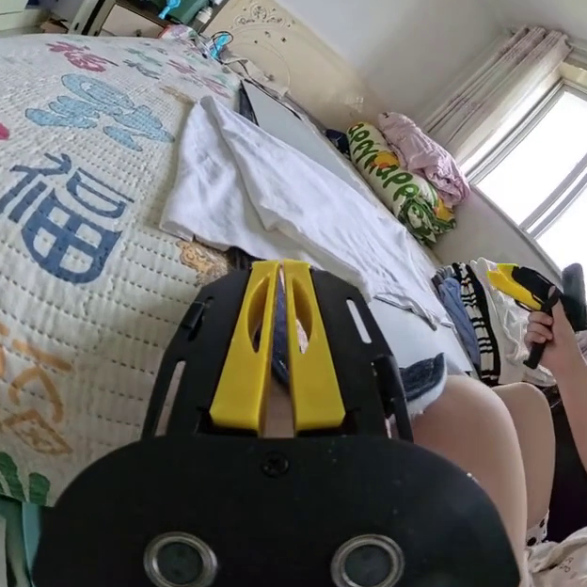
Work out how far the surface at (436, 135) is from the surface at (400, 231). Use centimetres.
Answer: around 277.6 centimetres
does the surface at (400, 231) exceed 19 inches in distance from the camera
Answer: yes
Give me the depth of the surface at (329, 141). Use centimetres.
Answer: around 259.7 centimetres
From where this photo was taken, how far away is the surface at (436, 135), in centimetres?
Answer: around 269.3 centimetres
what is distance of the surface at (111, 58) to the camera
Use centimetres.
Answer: around 38.9 centimetres
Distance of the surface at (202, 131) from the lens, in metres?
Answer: around 0.455 metres
